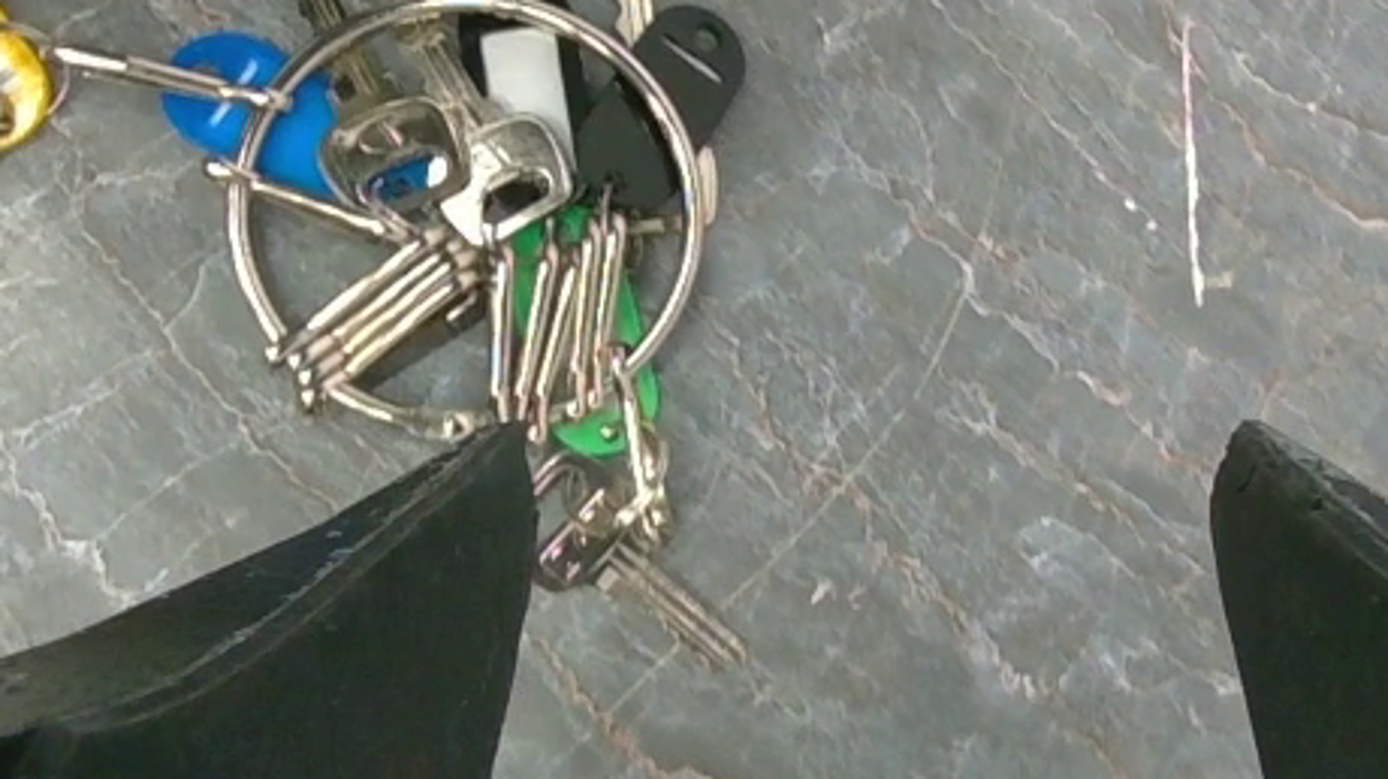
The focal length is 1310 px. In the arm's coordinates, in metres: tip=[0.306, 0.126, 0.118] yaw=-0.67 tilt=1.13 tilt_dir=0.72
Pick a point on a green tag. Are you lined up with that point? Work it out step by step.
Green tag: at (601, 430)
Going straight down, the gripper lands at: (674, 496)
Gap right in the picture: about -0.014 m
Gap up in the picture: about 0.012 m
Picture right, in the arm's axes = (cos(yaw), sin(yaw)) = (cos(-0.67), sin(-0.67)) = (0.784, -0.621)
Picture up, in the arm's axes = (-sin(yaw), cos(yaw)) = (0.621, 0.784)
Move = gap right * picture right + gap up * picture up = -0.014 * (0.784, -0.621) + 0.012 * (0.621, 0.784) = (-0.004, 0.018) m
Target = tip + move = (0.306, 0.126) + (-0.004, 0.018) = (0.302, 0.144) m
Distance to move = sqrt((-0.004)^2 + 0.018^2) = 0.018 m
Lined up (within 0.02 m)? 0.018 < 0.02, so yes
